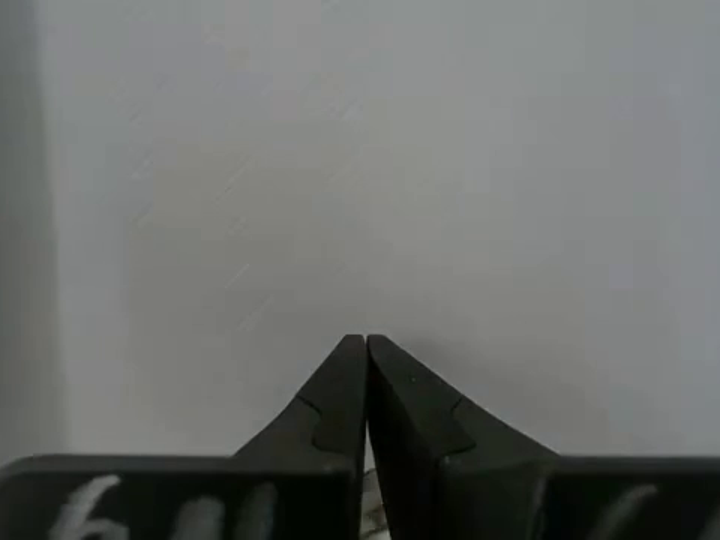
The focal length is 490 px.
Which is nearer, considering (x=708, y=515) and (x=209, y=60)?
(x=708, y=515)

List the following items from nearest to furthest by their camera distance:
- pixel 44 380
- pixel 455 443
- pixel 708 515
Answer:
1. pixel 708 515
2. pixel 455 443
3. pixel 44 380

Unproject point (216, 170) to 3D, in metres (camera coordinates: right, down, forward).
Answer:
(-0.034, -0.024, 0.114)

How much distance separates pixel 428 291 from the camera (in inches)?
4.85

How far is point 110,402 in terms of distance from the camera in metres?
0.114

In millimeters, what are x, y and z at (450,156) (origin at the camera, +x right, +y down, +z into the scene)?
(22, -28, 122)

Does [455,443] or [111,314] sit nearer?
[455,443]

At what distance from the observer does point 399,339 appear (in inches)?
4.84

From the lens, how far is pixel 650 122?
0.420 ft

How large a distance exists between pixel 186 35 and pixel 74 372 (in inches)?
3.36

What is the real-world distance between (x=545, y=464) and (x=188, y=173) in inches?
3.96

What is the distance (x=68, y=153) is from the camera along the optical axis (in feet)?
0.358

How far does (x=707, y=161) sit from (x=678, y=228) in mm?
19

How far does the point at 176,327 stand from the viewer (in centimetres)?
11.5

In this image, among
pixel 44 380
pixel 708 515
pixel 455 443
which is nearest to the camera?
pixel 708 515

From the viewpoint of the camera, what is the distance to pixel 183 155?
0.113 m

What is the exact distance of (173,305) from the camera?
0.115 m

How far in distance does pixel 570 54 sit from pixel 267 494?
128 mm

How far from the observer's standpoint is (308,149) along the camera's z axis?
0.117 meters

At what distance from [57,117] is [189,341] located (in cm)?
6.1

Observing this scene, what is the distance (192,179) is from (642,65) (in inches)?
4.54

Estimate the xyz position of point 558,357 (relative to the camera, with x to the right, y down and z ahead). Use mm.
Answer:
(51, 23, 129)

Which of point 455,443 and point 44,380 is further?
point 44,380

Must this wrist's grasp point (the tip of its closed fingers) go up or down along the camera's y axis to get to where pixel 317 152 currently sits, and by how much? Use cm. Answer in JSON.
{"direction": "up", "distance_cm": 4.8}

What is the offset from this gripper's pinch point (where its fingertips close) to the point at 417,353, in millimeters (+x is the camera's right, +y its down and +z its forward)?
(12, 1, 14)

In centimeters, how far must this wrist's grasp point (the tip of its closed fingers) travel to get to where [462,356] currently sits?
2.9

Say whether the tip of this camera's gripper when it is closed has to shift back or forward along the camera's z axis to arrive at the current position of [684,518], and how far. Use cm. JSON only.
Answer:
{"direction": "back", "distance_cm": 7.2}
